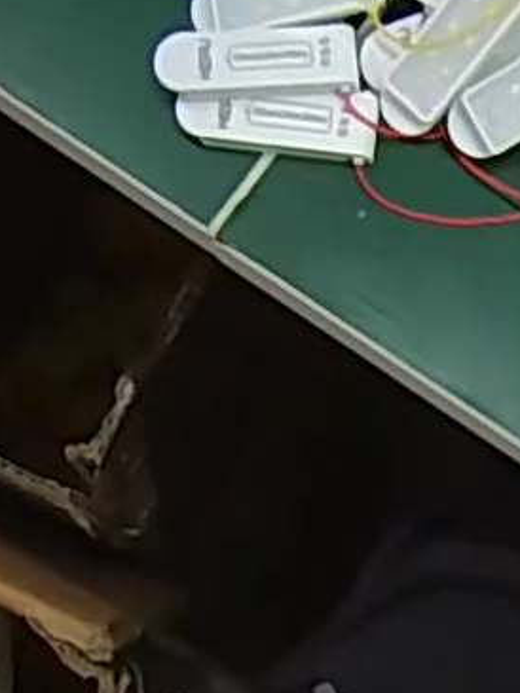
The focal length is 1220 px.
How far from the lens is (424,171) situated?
0.353 m

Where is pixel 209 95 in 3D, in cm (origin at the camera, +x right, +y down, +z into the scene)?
(-1.4, -7.1, 35.5)

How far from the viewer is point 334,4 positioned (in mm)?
354

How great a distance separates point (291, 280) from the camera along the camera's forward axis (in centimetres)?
34.7

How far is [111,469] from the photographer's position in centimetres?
54.7

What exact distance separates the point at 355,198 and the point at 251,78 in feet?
0.147

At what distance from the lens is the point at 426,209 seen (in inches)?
13.80

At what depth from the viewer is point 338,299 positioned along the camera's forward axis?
0.347 meters

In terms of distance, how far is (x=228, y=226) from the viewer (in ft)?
1.156

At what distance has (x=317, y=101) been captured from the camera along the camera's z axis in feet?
1.157

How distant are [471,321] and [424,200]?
38 mm

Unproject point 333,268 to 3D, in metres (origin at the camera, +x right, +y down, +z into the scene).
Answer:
(0.021, -0.022, 0.349)

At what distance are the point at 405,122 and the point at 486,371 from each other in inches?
2.95

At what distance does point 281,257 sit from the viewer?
1.145ft

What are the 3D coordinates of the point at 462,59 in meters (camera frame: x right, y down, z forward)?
(0.056, -0.079, 0.339)

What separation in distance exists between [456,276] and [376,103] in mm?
55
